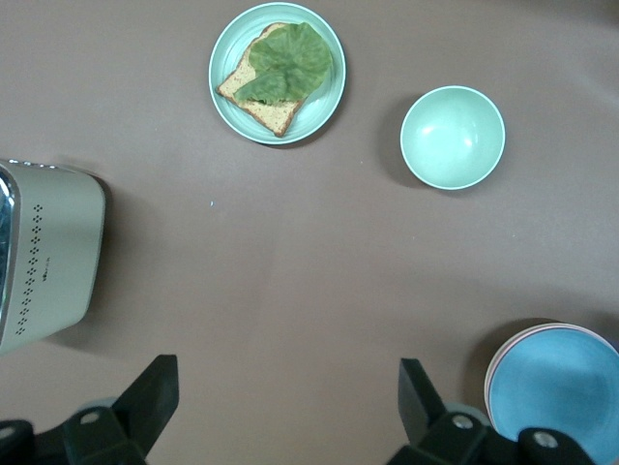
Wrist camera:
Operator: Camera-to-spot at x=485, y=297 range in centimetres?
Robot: ~55.1 centimeters.
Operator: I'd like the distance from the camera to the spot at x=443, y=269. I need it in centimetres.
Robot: ~55.4 centimeters.
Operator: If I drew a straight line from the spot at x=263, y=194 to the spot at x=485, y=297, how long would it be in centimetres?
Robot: ~36.4 centimeters.
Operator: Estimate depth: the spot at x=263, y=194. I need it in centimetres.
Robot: ~56.9 centimeters.
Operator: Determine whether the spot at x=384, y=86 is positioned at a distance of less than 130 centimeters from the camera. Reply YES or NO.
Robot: YES.
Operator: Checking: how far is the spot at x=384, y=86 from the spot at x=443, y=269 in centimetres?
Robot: ~28.1 centimeters.
